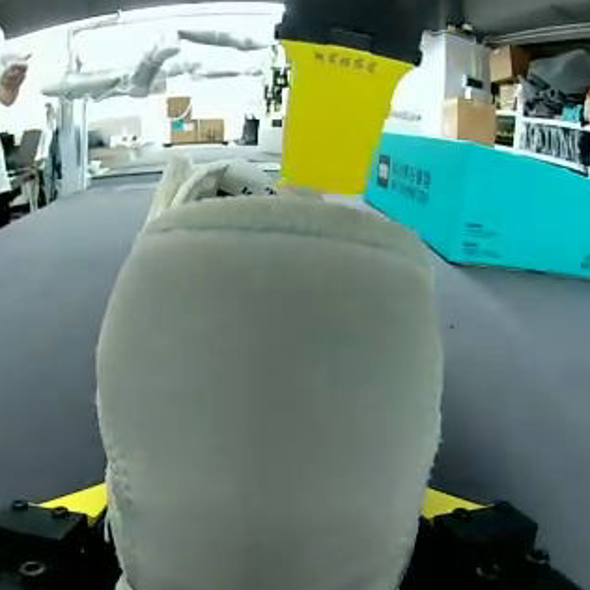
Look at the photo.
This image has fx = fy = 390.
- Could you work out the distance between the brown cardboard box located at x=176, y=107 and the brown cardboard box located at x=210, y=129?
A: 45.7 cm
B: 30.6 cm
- A
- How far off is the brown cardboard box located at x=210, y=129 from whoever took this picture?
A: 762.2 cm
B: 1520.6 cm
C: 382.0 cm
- C
